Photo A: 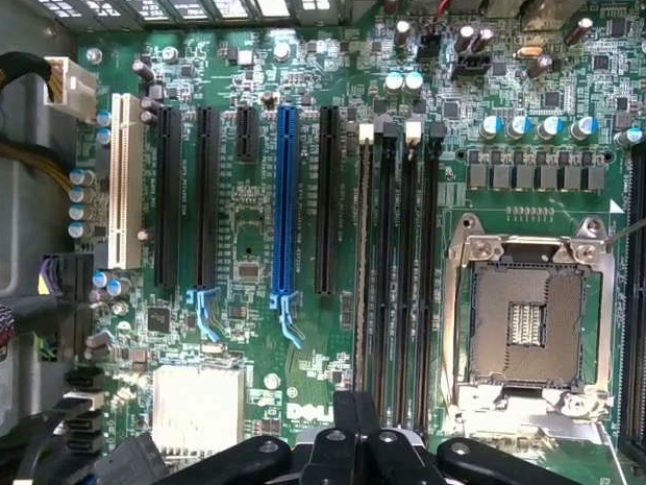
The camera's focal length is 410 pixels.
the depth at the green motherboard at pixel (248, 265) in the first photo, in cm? approximately 21.0 centimeters
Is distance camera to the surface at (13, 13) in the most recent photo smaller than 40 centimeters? yes
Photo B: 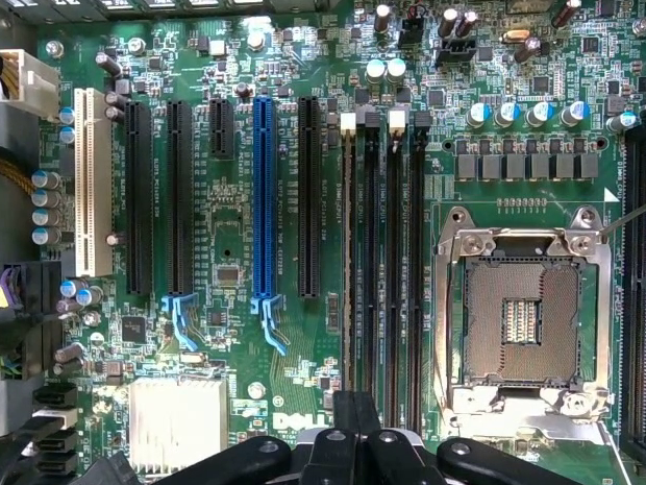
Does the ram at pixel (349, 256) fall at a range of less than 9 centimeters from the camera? no
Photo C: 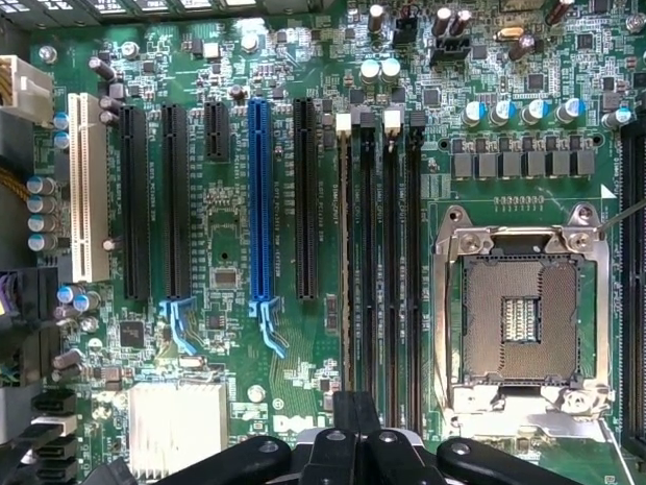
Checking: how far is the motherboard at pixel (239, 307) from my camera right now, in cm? approximately 19.6 centimeters
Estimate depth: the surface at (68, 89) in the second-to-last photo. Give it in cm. approximately 20.1 centimeters
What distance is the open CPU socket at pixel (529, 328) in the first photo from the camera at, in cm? approximately 19.5 centimeters
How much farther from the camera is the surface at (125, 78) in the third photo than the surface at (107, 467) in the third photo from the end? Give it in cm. 3.9 centimeters
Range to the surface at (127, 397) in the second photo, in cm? approximately 20.2 centimeters
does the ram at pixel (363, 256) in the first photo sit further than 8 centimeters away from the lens yes
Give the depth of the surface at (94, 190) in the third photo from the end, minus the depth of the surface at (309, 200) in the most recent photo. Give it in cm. 2.8 centimeters
